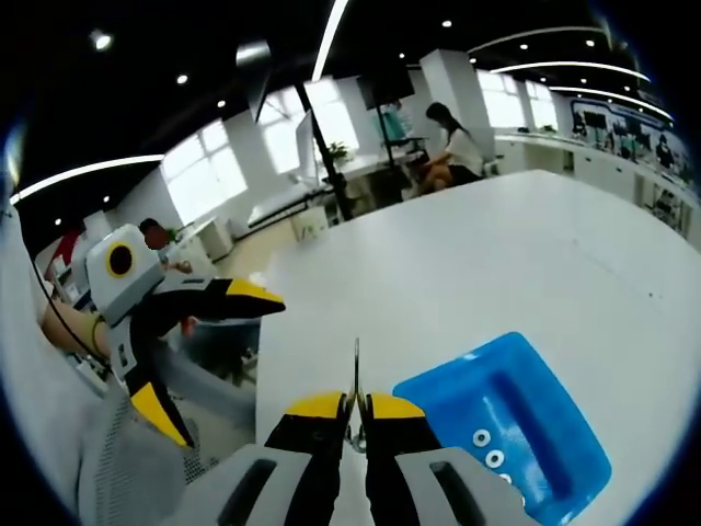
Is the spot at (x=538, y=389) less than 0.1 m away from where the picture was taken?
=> nope
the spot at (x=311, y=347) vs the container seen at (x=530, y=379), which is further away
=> spot at (x=311, y=347)
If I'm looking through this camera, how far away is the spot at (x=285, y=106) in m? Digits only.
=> 3.14
